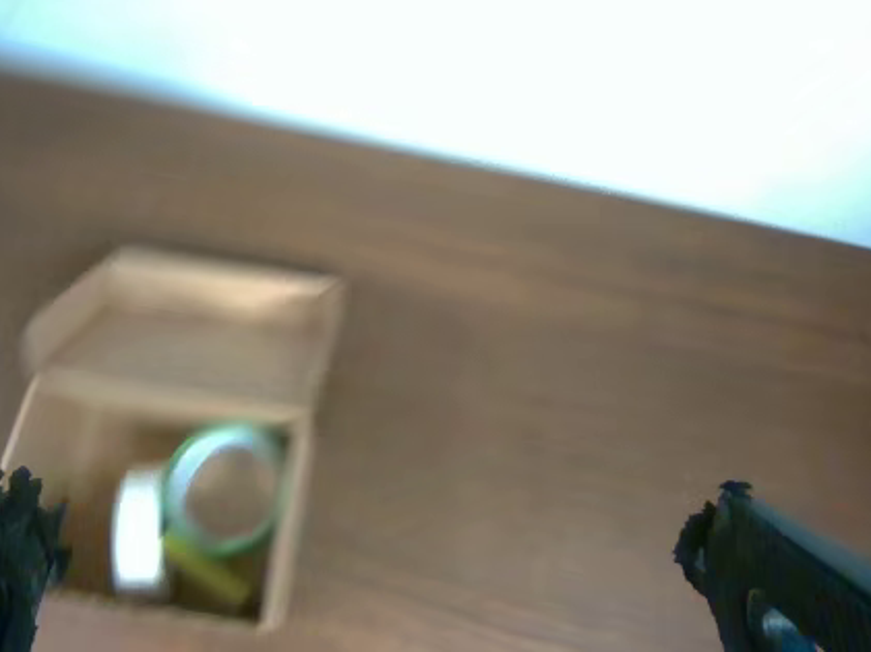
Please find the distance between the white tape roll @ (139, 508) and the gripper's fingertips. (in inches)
Estimated at 15.6 in.
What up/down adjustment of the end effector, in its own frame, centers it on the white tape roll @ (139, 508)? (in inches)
Move the gripper 9.8 in down.
